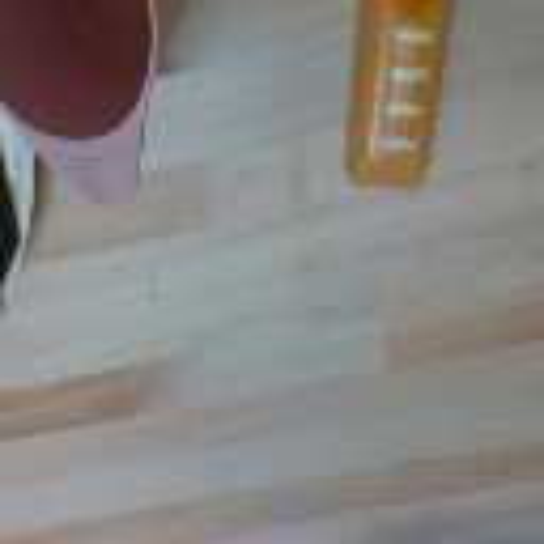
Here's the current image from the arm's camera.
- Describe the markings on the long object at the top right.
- It has a row of short, pale dashes running along its length.
- The surface at (342, 278) is how far from the point @ (87, 87) (inches)? Format: JSON
- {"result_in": 7.5}
- Seen from the camera, which is farther off, the surface at (210, 82) or the point @ (87, 87)? Format: JSON
- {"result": "surface at (210, 82)"}
- What's the length of the vector from the surface at (376, 354) to the surface at (405, 269) (inches)? Format: JSON
- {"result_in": 2.2}
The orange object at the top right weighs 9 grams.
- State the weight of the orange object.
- 9 grams
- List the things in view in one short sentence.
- A pink hollow object, an orange bar-shaped object and a partly visible pale-edged dark item are on a wooden surface.
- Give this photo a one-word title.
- Tabletop
